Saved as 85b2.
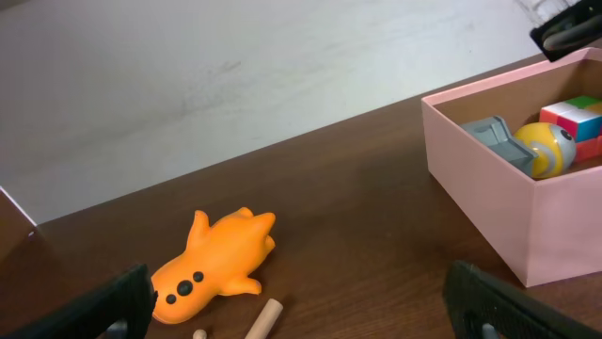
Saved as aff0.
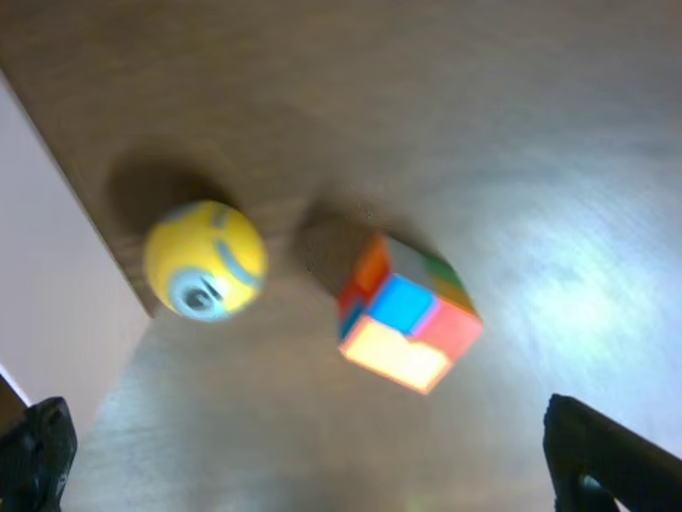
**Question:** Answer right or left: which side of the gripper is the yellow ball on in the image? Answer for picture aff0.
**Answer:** left

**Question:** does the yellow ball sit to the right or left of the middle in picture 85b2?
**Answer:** right

